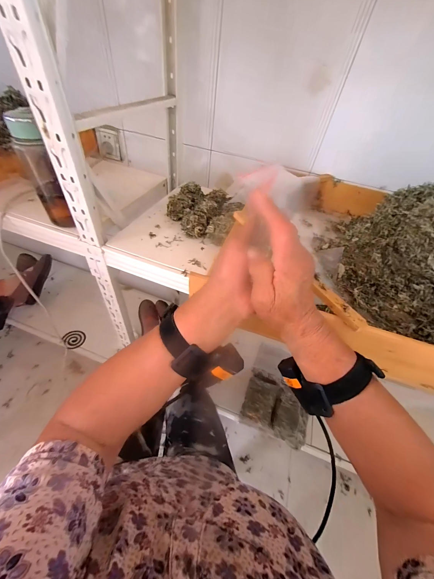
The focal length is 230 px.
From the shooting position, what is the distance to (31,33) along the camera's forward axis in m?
0.259

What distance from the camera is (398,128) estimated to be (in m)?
0.597

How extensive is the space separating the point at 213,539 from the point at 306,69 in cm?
84.9

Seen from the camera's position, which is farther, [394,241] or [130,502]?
[394,241]

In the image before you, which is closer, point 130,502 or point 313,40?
point 130,502

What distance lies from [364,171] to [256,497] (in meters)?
0.823

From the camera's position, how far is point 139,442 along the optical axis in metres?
0.529

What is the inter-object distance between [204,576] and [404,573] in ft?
0.518

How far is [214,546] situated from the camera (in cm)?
21.0

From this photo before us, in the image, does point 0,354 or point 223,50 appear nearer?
point 223,50

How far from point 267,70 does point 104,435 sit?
2.614 feet

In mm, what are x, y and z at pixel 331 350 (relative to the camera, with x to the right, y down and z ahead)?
(112, 60, 224)

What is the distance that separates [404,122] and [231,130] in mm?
443

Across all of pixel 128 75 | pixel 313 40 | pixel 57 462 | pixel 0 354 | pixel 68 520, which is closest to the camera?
pixel 68 520

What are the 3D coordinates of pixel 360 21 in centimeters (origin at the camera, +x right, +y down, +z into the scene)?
(28.6, -53.2, 45.5)

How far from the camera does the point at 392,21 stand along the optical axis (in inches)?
20.18

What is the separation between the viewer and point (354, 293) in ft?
1.450

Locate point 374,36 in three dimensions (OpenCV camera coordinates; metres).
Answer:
(0.370, -0.594, 0.537)

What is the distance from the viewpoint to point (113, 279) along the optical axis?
54.8 cm

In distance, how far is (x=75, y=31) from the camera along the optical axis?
0.508 meters

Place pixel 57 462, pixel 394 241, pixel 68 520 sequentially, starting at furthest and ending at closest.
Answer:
pixel 394 241
pixel 57 462
pixel 68 520

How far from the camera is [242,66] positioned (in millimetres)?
559

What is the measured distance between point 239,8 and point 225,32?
45mm
